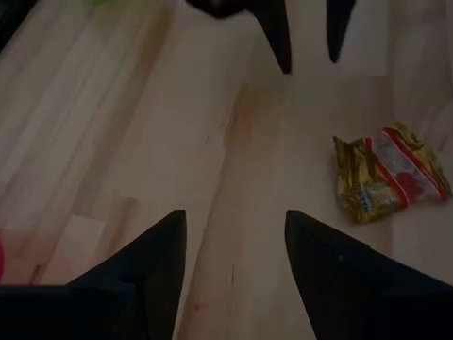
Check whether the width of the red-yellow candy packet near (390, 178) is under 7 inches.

yes

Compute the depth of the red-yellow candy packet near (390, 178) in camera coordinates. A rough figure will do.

From where the picture was taken, the red-yellow candy packet near (390, 178) is about 23 centimeters away.

